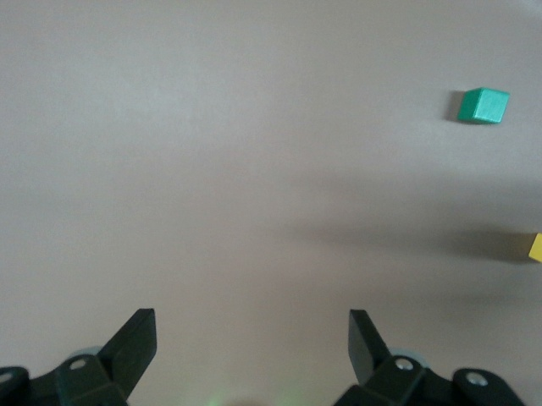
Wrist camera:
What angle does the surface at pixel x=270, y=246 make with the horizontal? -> 0°.
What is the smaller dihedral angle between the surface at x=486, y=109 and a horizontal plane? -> 1°.
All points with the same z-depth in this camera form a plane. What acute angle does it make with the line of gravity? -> 79°.
